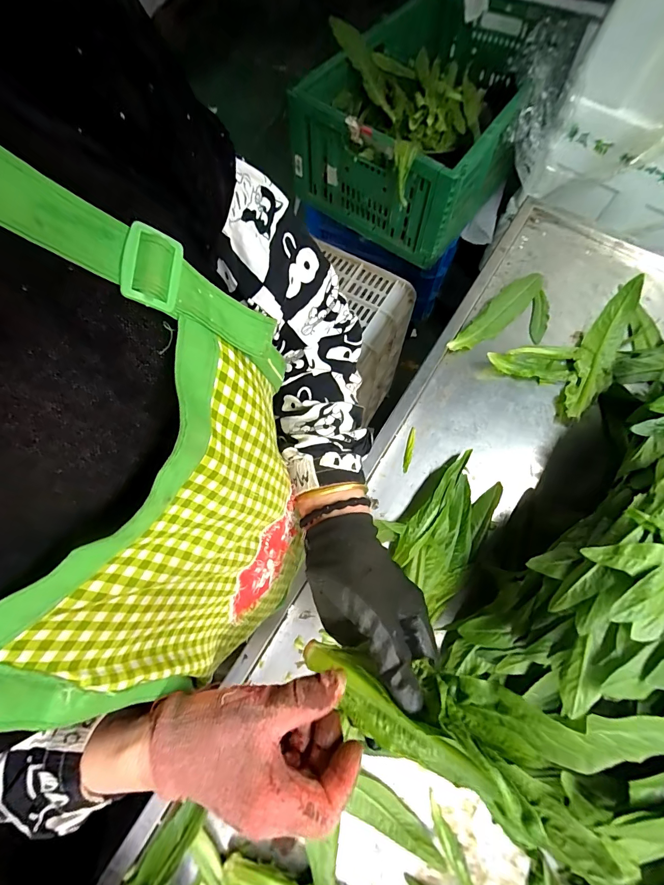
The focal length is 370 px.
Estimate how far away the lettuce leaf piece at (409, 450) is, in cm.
51.4
